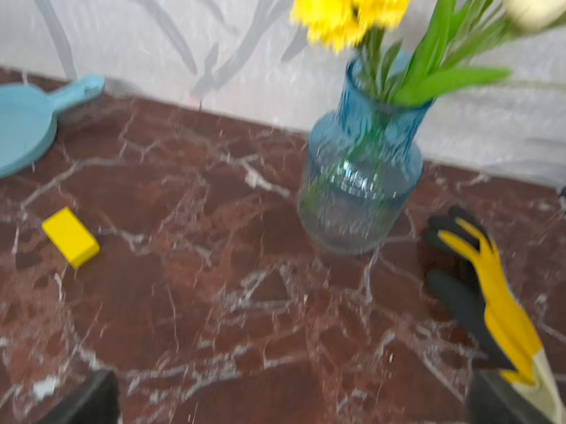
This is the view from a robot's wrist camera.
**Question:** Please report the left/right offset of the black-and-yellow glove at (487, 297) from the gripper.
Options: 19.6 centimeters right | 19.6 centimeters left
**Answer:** 19.6 centimeters right

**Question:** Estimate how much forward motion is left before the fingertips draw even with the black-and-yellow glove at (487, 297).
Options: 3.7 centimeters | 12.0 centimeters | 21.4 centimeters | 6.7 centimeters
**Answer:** 21.4 centimeters

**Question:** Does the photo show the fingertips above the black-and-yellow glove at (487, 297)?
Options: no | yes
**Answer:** no

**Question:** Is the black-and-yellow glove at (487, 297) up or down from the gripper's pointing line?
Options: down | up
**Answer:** down

